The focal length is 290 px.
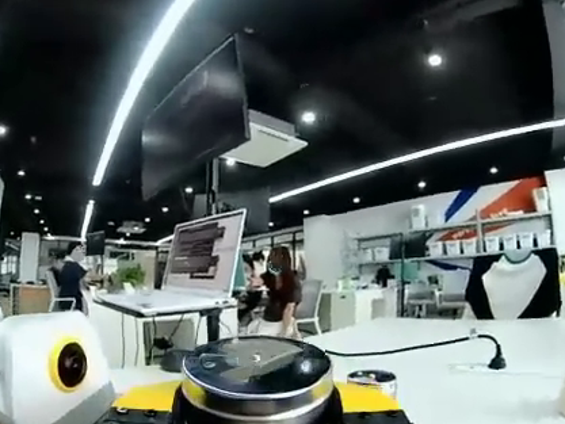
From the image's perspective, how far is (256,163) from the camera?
389.8 cm

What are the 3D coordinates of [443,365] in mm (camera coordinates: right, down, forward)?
(315, 271, 420)

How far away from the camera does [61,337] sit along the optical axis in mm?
90

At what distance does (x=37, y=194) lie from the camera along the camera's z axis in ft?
15.154

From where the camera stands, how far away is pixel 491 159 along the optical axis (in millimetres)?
4101

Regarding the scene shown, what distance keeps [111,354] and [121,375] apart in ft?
5.158

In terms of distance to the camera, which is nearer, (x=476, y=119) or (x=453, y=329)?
(x=453, y=329)

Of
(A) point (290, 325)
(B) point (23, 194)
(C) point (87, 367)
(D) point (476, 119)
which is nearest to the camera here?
(C) point (87, 367)

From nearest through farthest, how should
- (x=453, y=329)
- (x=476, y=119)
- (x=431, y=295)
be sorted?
(x=453, y=329)
(x=476, y=119)
(x=431, y=295)

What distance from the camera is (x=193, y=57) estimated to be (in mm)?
2503

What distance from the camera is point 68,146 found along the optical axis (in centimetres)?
343.9

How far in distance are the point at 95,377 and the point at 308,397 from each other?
0.112m

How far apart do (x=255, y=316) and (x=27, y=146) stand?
4.350 meters

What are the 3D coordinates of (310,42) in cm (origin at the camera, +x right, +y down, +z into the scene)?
(29.9, -162.8, 237.7)

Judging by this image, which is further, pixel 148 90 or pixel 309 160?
pixel 309 160

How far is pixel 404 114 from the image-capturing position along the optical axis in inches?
132.86

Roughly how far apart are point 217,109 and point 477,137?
3.557 metres

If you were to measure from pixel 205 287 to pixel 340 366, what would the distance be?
42.0cm

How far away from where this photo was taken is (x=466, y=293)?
1026 millimetres

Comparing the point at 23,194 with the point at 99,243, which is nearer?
the point at 99,243

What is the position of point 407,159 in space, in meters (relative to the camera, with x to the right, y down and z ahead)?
(1.766, -0.796, 3.758)

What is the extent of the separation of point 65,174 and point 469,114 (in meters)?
6.534

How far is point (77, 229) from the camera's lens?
5674mm
